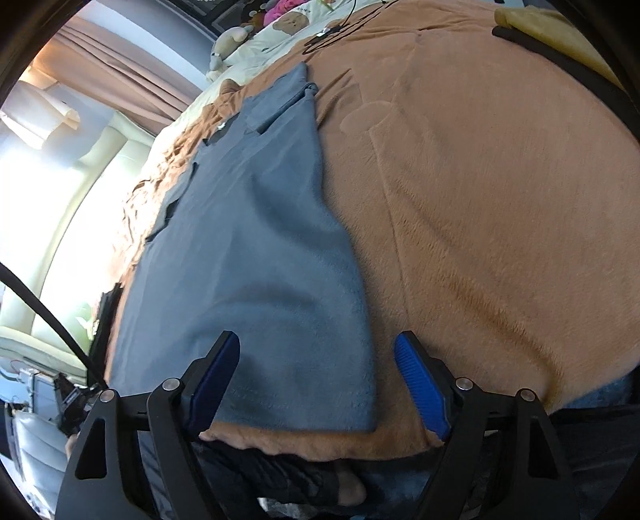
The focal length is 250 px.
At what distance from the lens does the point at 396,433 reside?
11.0 cm

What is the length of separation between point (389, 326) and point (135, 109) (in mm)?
1843

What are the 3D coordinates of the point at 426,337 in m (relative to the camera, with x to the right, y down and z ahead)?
(0.058, 0.037, 0.127)

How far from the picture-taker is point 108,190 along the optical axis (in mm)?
1094

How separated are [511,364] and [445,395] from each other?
0.055m

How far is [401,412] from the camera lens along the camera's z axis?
11.4 centimetres

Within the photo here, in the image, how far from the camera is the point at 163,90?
1039 mm

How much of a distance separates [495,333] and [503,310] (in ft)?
0.041

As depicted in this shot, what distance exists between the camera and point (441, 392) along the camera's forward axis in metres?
0.073

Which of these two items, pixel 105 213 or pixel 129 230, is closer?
pixel 129 230

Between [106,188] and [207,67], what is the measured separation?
95.7 cm

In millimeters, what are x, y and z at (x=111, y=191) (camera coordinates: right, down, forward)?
(-1257, -478, 1116)

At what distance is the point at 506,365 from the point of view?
0.306 ft

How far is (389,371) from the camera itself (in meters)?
0.129

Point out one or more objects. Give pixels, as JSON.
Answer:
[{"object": "black strap", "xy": [567, 64]}, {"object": "blanket", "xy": [480, 199]}]

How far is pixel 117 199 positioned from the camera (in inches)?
44.90
